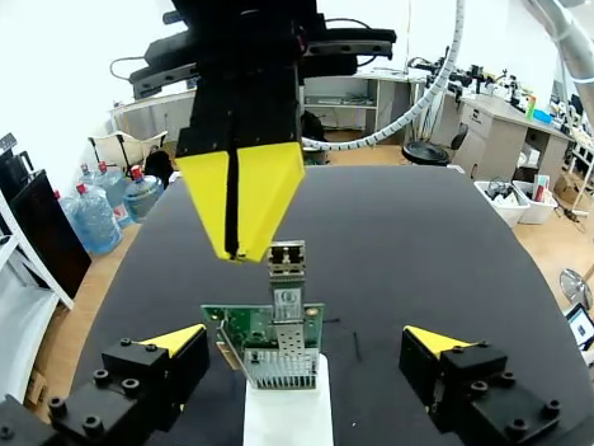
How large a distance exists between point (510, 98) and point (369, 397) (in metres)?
3.112

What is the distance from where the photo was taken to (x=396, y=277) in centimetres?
32.7

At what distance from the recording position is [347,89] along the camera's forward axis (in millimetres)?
2450

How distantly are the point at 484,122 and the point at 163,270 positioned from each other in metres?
1.940

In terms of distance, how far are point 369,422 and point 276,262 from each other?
19.5 centimetres

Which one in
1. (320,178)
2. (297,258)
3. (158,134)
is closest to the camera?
(297,258)

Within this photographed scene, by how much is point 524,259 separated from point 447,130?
201.0cm

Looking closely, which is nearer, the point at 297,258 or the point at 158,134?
the point at 297,258

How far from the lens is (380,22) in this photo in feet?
6.810

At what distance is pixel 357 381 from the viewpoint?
22.5cm

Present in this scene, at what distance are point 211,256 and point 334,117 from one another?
261.6 centimetres

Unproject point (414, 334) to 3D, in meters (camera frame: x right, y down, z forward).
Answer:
(0.048, 0.046, 0.095)

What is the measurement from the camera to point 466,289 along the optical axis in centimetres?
29.9

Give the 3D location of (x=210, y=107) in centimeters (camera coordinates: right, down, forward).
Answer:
(-3.6, -4.7, 9.8)

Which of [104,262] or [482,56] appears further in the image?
[482,56]

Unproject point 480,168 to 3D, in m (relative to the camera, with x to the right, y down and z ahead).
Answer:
(1.287, -0.397, 1.534)

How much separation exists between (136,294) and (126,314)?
3.5cm

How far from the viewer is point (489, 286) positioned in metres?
0.297

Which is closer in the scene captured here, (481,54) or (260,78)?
(260,78)

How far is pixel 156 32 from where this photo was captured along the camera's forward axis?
2094mm

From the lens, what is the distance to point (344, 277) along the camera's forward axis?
1.094 feet

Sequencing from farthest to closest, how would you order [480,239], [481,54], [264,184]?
[481,54], [480,239], [264,184]

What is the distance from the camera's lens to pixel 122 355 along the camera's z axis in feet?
0.203
